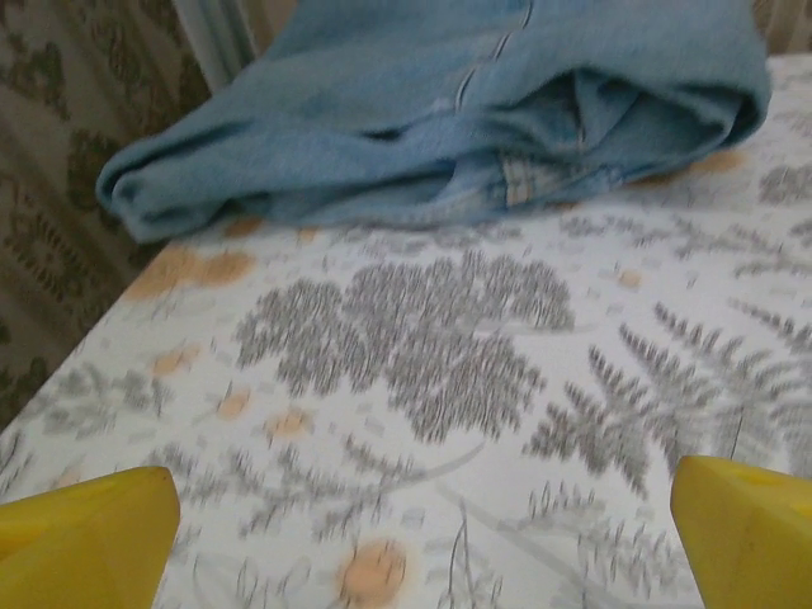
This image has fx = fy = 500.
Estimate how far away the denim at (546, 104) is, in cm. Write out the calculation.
True size ≈ 32.2 cm
Endpoints: (177, 123), (769, 93)
Apparent size = √((769 - 177)² + (123 - 93)²) = 593 px
Distance = focal length · true size / apparent size = 500 · 32.2 / 593 = 27.2 cm
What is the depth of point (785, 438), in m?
0.160
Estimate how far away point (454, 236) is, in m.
0.264
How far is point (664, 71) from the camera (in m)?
0.202
